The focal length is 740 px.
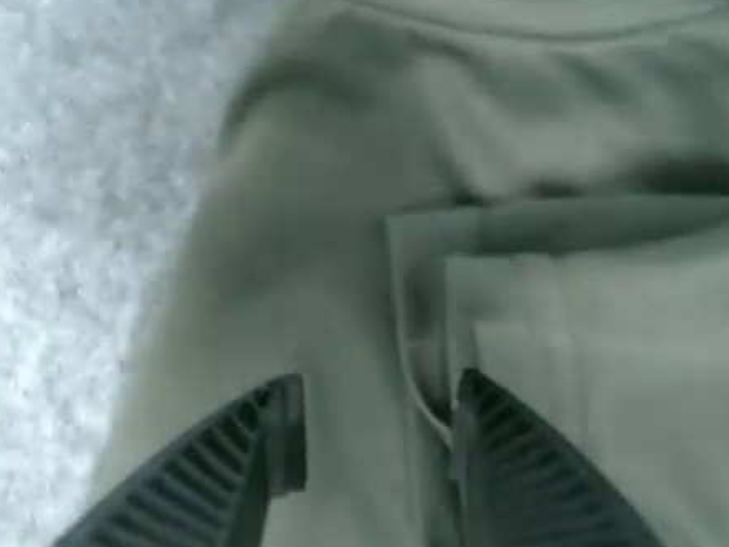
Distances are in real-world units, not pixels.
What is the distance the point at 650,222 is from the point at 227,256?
0.271ft

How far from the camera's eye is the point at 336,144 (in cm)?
14.6

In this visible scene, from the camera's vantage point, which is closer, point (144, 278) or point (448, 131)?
point (448, 131)

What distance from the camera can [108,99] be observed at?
162 millimetres

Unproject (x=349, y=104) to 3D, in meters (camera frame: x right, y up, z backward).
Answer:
(-0.003, 0.033, -0.145)

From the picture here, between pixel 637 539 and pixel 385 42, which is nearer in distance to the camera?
pixel 637 539

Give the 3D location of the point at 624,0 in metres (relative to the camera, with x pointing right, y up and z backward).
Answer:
(0.046, 0.049, -0.134)

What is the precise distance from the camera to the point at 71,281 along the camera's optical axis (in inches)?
6.69

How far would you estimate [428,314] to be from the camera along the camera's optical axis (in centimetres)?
14.8

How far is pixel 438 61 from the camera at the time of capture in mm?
141

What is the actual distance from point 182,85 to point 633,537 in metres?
0.12

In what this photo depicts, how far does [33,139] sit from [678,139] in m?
0.13

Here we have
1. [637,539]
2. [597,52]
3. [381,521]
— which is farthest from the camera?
[381,521]

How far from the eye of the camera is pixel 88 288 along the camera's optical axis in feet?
0.56

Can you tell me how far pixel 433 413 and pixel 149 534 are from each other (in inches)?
2.86

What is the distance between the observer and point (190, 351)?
0.16 meters

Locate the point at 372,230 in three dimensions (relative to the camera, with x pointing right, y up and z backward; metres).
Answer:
(0.002, 0.009, -0.148)

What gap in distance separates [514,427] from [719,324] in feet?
0.17

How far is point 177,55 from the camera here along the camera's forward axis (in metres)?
0.16

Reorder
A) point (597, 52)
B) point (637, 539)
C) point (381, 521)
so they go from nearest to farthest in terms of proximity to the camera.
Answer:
point (637, 539), point (597, 52), point (381, 521)

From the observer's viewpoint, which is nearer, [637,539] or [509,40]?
[637,539]

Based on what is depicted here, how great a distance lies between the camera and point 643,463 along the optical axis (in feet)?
0.48

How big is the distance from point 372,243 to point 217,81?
49 millimetres
